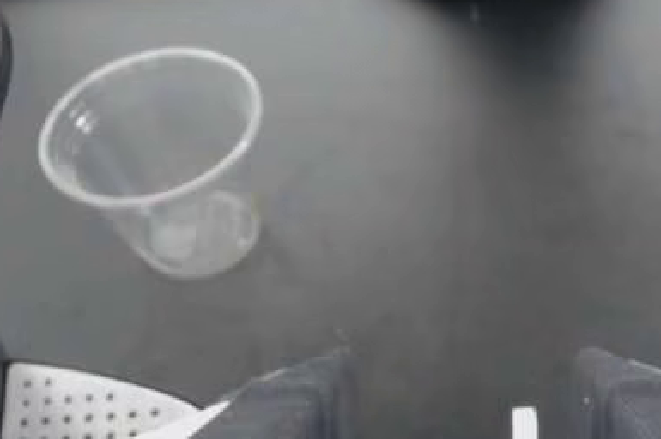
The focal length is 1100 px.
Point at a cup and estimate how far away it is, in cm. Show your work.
Position in the image: (162, 158)
Opposite edges: (147, 263), (153, 51)
Apparent size = √((153 − 147)² + (263 − 51)²) = 212 px
Real size ≈ 9.1 cm
Distance = focal length × real size ÷ apparent size = 1100 × 9.1 ÷ 212 = 47.2 cm
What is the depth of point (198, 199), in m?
0.428
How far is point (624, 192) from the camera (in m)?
0.486
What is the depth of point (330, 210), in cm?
49.6
